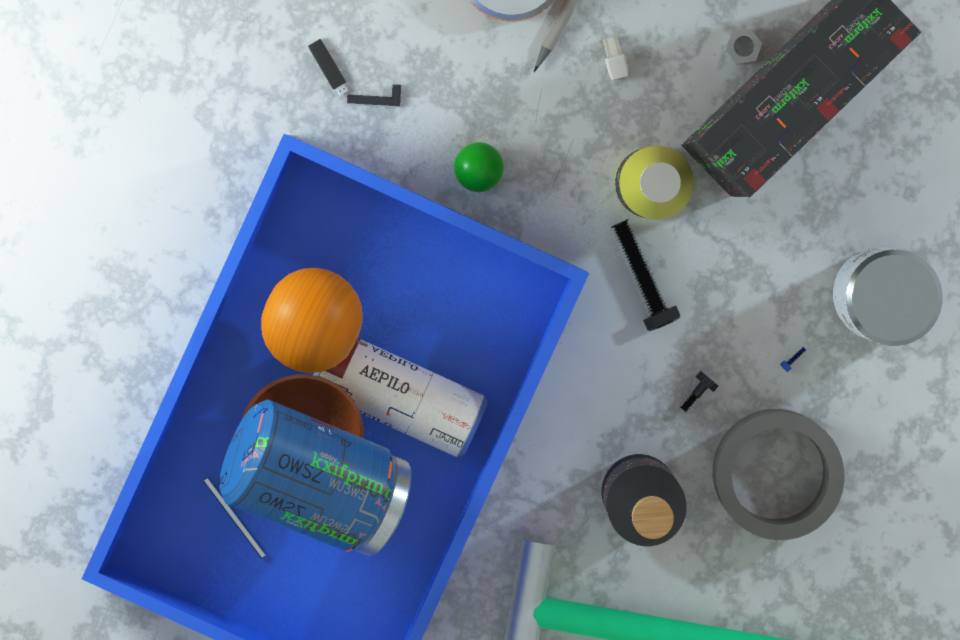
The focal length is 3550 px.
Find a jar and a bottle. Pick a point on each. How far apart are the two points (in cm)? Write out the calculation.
Jar: pixel (315, 479), depth ≈ 267.6 cm
Bottle: pixel (654, 182), depth ≈ 264.5 cm
Difference in the image plane ≈ 33.8 cm
Depth difference = 267.6 - 264.5 = 3.1 cm
Distance = sqrt(difference in the image plane^2 + depth difference^2) = sqrt(33.8^2 + 3.1^2) = 33.9 cm
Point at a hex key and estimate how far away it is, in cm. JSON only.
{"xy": [378, 99], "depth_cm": 280.8}
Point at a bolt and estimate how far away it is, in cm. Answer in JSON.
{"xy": [699, 390], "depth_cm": 281.0}
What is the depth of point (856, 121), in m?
2.815
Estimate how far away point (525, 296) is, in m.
2.817
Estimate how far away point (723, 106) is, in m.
2.766
